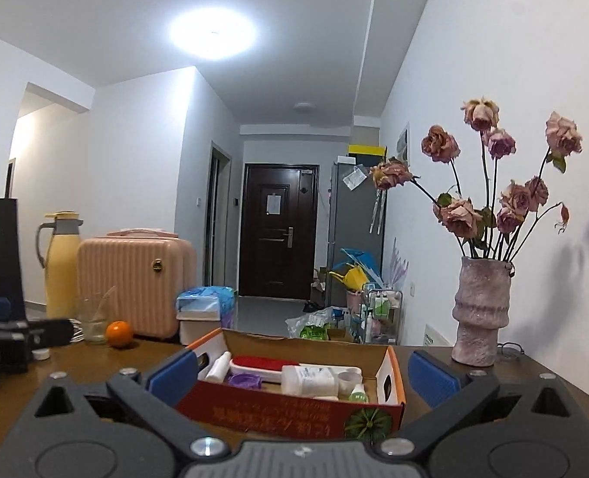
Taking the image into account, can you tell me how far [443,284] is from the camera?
1.454 meters

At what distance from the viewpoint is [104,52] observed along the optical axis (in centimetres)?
237.4

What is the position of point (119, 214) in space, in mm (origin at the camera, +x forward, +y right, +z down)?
(2936, -1768, -292)

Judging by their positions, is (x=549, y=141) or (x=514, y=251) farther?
(x=514, y=251)

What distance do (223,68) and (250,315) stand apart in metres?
2.983

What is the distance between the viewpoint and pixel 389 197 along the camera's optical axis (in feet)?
9.869

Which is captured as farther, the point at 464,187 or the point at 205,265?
the point at 205,265

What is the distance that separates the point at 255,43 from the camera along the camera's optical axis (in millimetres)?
2549

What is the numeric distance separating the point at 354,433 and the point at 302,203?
4801 mm

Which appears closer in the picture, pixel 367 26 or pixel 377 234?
pixel 367 26

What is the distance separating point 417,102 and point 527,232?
62.75 inches

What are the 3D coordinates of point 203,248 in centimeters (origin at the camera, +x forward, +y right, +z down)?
(378.8, -109.4, 10.1)

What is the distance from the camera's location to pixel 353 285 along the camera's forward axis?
2.802 meters

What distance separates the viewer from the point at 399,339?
2.097m

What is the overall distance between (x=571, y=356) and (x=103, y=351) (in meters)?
1.029

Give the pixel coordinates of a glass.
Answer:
(93,320)

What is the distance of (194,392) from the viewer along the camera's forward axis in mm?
373

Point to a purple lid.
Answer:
(244, 380)

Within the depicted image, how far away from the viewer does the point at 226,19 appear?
2161mm

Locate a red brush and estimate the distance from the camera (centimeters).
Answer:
[264, 362], 54.5 centimeters
